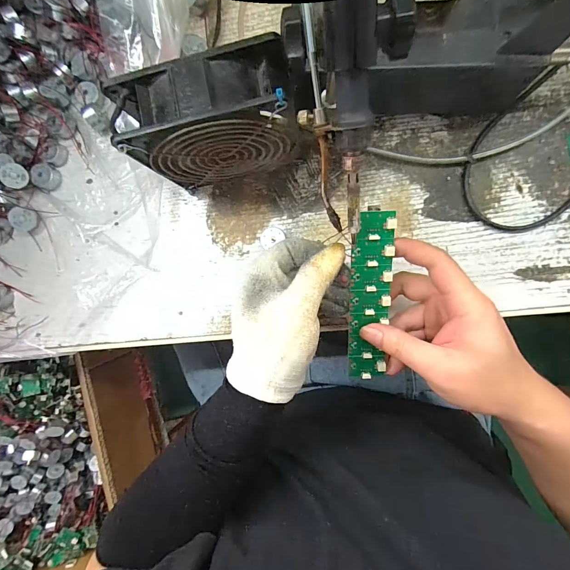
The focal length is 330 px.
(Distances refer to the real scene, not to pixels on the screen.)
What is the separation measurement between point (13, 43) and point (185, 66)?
0.24 meters

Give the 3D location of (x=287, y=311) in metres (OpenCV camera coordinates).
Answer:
(0.002, 0.018, 0.224)

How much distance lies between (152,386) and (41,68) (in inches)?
22.75

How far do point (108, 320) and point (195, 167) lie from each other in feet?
0.61

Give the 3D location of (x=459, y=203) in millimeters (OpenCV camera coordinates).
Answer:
(158, -74, 299)

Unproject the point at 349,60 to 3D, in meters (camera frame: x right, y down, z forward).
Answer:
(0.033, -0.114, 0.168)

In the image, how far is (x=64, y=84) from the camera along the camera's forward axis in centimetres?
32.4

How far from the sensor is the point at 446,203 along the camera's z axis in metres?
0.30

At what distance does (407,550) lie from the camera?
0.23m

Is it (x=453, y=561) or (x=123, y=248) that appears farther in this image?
(x=123, y=248)

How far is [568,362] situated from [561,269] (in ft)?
2.56

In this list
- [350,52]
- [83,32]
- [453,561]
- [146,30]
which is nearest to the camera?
[350,52]

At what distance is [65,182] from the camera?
0.34 m

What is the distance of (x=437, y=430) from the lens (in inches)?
13.49

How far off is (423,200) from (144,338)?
30.1cm

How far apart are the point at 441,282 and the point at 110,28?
12.99 inches

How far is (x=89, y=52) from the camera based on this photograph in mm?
315

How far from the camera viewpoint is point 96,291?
33.6cm

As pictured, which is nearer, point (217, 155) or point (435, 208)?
point (217, 155)

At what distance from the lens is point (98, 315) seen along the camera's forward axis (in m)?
0.34

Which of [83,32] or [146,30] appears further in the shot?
[83,32]

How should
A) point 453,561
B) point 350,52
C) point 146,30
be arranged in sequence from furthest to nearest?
point 146,30 > point 453,561 > point 350,52

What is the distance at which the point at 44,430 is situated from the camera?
480 mm
